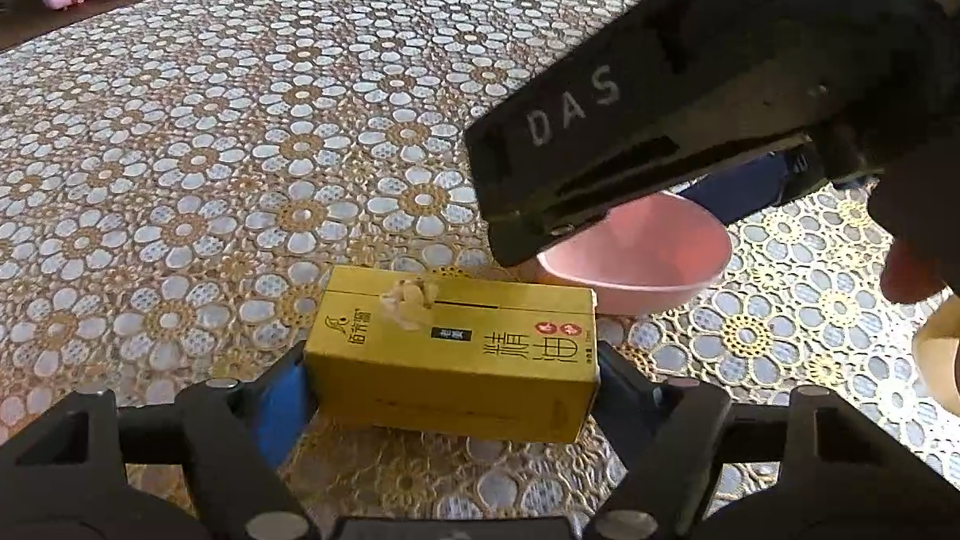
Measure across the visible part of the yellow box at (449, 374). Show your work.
Physical span ≈ 3.8 cm
Edges: (444, 433), (459, 273)
Span in the image = √((459 − 444)² + (433 − 273)²) = 161 px
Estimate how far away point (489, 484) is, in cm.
15.2
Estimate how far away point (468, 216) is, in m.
0.231
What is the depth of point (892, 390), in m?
0.166
